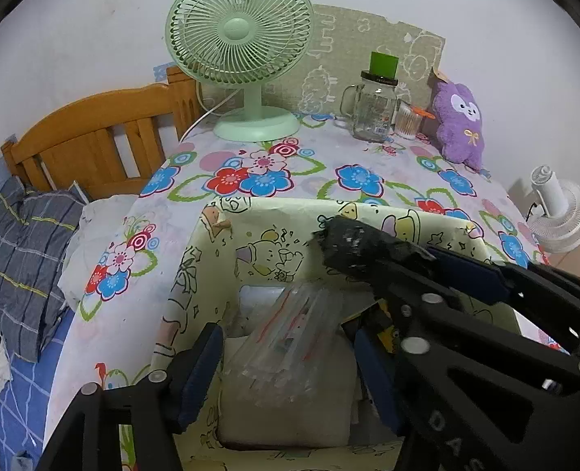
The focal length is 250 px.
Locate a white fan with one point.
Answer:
(557,218)

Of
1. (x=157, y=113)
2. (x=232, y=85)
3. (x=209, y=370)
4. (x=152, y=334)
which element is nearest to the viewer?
(x=209, y=370)

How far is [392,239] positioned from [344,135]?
1.349 feet

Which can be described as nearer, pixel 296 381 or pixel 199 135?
pixel 296 381

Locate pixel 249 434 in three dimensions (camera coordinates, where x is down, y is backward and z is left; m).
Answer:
(0.119, -0.115, 0.024)

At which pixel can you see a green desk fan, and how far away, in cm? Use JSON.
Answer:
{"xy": [240, 51], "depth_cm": 28.2}

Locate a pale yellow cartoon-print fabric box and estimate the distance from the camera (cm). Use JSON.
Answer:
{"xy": [219, 263], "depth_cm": 15.5}

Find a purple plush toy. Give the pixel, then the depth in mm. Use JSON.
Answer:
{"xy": [460, 125], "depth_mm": 424}

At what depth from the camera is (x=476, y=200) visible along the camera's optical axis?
365 mm

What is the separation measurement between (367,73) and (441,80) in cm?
23.7

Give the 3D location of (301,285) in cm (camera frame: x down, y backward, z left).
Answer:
(3.7, -18.5, -0.8)

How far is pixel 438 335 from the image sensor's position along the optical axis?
0.06 m

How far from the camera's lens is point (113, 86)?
45.8cm

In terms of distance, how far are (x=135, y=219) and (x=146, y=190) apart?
0.07 metres

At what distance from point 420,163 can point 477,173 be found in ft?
0.60

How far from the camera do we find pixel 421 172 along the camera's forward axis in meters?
0.40

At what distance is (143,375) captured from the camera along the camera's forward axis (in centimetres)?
15.7

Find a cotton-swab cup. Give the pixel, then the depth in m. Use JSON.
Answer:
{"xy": [409, 121], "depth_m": 0.480}

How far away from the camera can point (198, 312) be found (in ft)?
0.39

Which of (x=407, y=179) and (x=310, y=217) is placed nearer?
(x=310, y=217)

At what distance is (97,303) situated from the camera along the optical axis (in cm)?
19.7

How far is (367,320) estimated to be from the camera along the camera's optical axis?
0.14 meters
